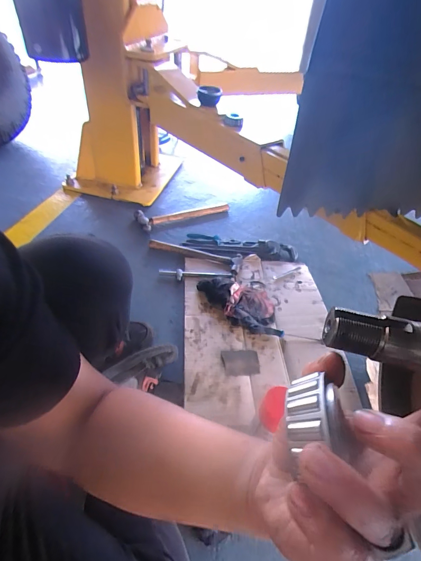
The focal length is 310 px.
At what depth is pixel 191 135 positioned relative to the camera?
0.93 metres

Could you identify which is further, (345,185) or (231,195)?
(231,195)

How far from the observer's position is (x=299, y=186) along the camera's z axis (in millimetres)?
587

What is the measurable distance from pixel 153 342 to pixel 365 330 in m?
0.69

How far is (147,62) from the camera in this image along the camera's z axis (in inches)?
38.15

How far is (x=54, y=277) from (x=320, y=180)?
0.51 meters

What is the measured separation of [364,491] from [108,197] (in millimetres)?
1358

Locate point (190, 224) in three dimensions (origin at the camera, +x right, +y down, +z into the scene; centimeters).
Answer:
(-8.2, -22.7, 124.7)

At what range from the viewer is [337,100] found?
508 mm

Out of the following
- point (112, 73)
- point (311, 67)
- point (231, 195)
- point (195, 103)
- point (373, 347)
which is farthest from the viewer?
point (231, 195)

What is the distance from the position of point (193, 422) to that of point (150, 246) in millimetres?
863

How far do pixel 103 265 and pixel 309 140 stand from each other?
16.58 inches

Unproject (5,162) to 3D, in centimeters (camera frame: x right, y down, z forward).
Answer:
(-97.4, -56.2, 146.9)

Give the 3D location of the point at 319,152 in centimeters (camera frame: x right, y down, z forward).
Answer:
(20.3, -23.8, 57.6)

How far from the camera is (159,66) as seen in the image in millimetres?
1024

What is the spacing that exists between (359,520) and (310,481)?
0.02 metres

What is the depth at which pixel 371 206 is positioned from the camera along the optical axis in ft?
2.14

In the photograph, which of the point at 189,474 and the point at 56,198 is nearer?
the point at 189,474

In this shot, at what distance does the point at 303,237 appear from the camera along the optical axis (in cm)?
126.7

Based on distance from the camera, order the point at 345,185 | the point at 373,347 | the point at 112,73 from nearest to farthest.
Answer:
the point at 373,347
the point at 345,185
the point at 112,73

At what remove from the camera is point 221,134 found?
85.0 cm

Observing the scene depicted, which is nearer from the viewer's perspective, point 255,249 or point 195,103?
point 195,103

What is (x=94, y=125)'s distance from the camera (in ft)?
4.06
